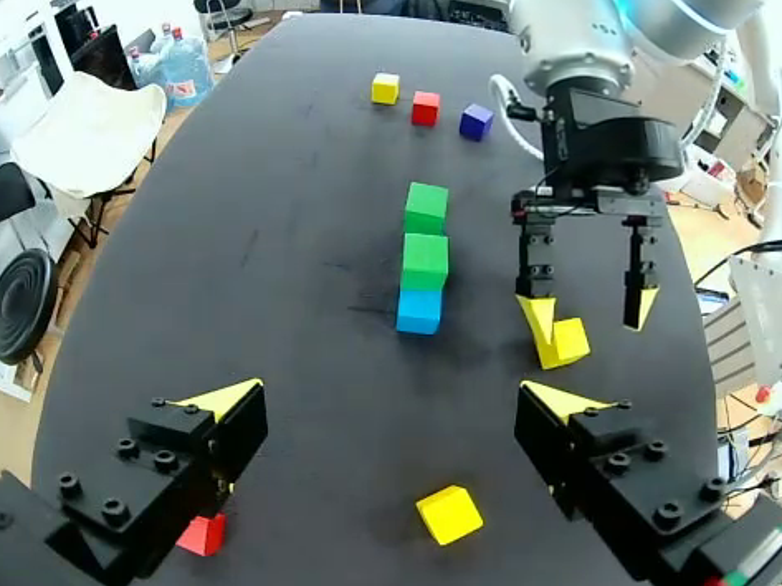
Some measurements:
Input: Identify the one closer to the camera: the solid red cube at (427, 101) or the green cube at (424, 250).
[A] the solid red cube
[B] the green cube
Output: [B] the green cube
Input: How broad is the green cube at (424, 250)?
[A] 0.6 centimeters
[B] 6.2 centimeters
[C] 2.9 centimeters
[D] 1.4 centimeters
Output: [C] 2.9 centimeters
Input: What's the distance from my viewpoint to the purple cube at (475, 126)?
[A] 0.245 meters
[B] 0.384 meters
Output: [B] 0.384 meters
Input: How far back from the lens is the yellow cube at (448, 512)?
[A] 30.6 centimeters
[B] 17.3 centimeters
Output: [B] 17.3 centimeters
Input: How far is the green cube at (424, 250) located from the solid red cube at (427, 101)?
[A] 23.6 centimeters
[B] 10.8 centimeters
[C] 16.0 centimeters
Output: [A] 23.6 centimeters
